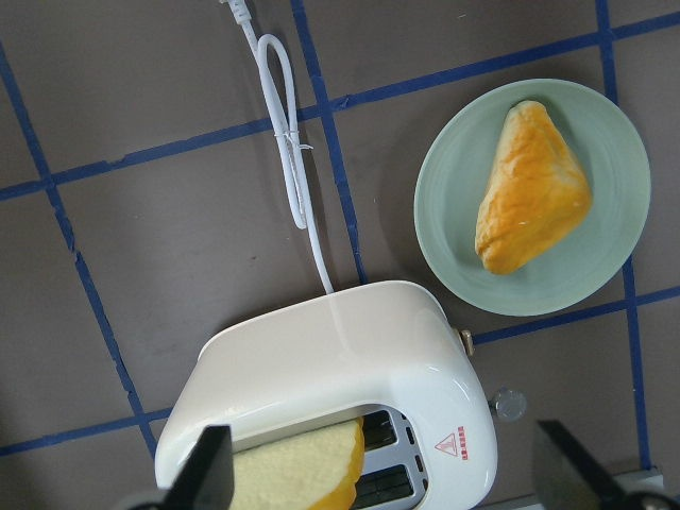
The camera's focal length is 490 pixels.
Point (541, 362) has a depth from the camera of 18.7 inches.
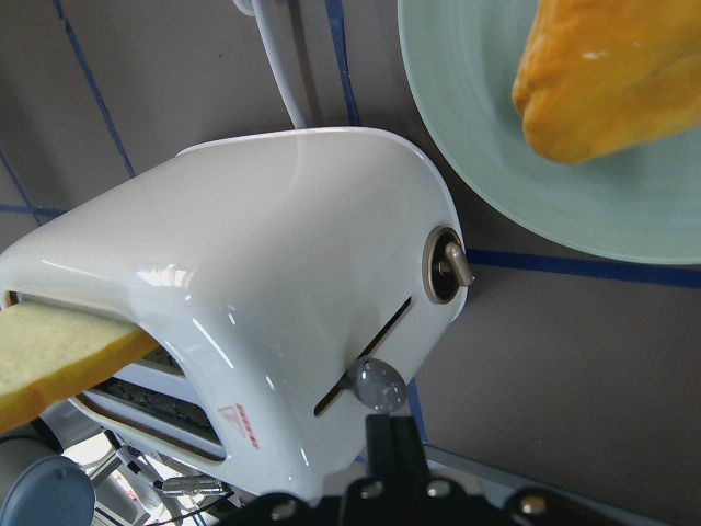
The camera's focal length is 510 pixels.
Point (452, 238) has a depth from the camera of 10.2 inches.
